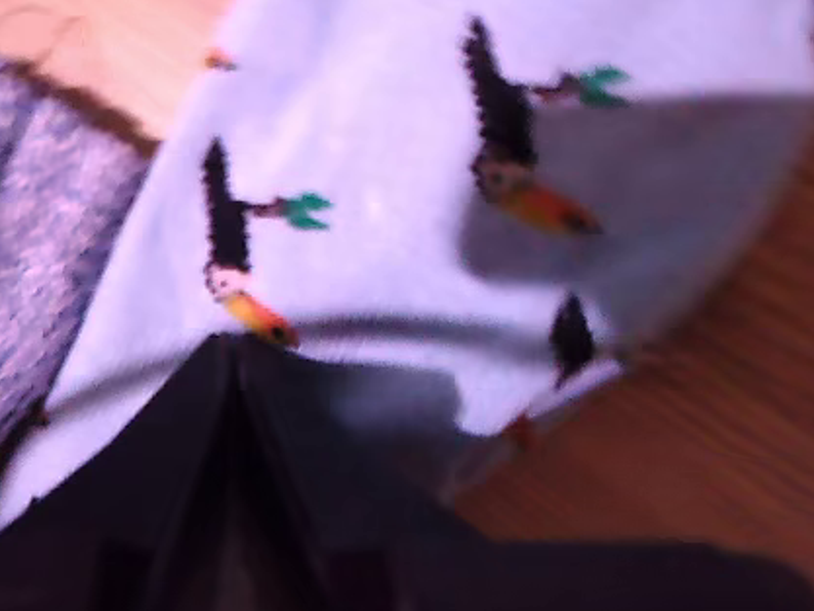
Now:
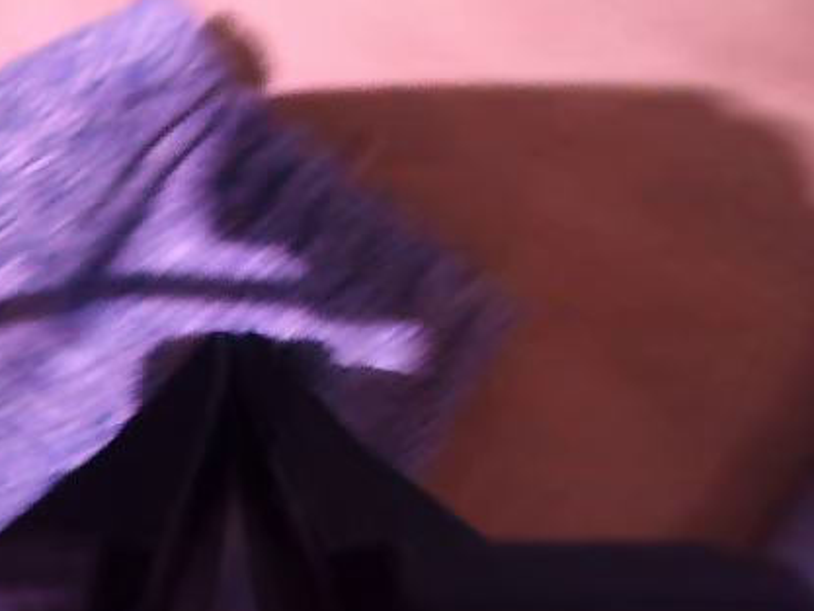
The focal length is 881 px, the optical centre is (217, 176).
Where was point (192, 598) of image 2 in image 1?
on the gripper
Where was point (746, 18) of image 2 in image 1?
out of view
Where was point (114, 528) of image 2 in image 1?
on the gripper
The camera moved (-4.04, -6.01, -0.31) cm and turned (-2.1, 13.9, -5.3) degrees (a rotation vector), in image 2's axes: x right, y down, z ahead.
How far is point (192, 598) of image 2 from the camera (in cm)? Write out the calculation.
Same point in image 1: it moves with the camera, so can't triangulate
Depth ≈ 9.5 cm
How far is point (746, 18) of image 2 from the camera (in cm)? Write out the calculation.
Same point in image 1: out of view, so can't triangulate
Depth ≈ 14.5 cm
